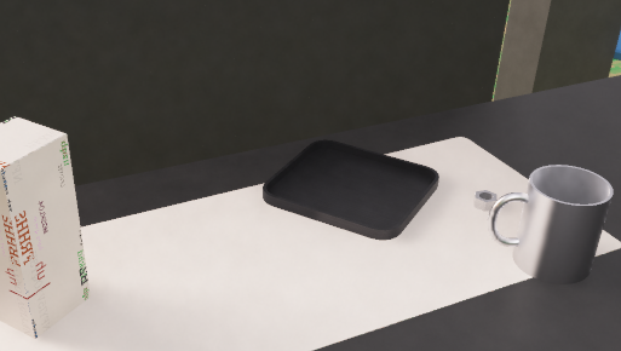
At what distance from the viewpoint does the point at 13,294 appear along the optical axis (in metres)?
0.729

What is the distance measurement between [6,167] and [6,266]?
0.112m

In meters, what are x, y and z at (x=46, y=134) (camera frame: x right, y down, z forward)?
(-0.239, -0.037, 0.704)

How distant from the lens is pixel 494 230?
867 millimetres

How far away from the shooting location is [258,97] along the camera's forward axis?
1452mm

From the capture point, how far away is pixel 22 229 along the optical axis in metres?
0.690

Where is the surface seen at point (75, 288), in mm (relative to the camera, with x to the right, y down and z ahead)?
(-237, 114, 779)

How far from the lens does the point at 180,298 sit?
809 mm

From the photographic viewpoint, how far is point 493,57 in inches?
65.66

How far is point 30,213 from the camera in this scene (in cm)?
69.4

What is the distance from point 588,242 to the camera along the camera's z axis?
83.5 centimetres

